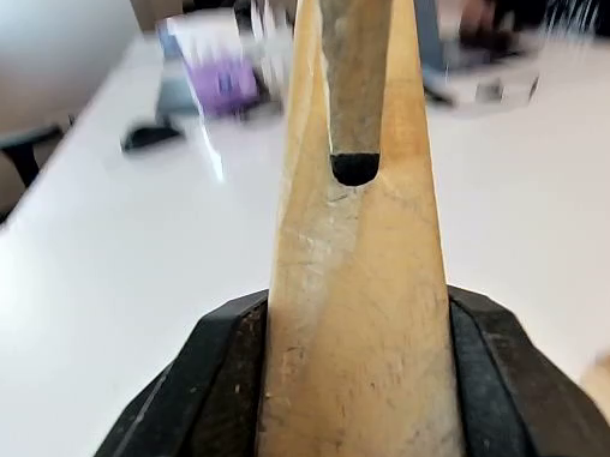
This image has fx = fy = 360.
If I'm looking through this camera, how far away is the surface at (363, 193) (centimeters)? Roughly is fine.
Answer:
9 cm
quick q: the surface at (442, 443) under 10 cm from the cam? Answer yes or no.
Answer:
yes
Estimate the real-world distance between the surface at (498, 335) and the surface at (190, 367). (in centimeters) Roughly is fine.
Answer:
5 cm
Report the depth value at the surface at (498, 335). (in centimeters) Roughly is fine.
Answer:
6 cm
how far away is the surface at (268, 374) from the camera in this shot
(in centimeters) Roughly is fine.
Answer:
7 cm
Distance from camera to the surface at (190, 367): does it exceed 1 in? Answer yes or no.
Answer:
yes
